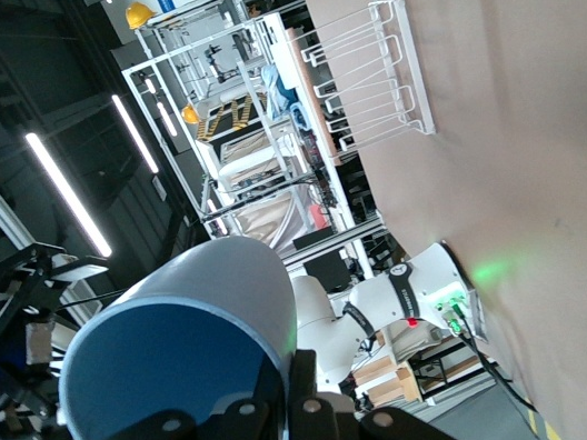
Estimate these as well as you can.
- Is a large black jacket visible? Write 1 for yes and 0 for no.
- 0
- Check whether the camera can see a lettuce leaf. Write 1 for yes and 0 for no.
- 0
